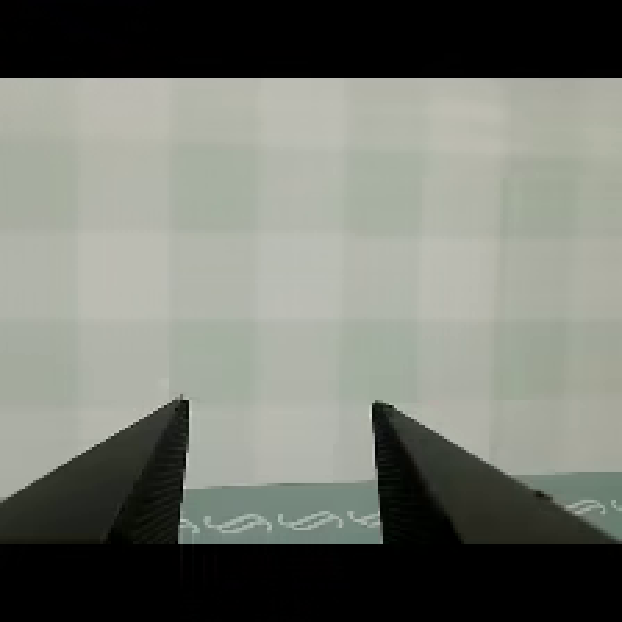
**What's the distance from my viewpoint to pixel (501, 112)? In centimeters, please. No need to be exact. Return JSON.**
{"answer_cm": 32}

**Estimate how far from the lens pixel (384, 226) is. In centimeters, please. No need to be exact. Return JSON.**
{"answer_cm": 31}

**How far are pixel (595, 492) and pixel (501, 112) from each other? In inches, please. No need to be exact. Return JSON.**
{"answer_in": 8}

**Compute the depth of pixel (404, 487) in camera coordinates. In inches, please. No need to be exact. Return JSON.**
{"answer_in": 4}

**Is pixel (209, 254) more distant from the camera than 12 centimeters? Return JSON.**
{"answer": true}

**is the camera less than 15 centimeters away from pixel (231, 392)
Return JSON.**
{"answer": false}

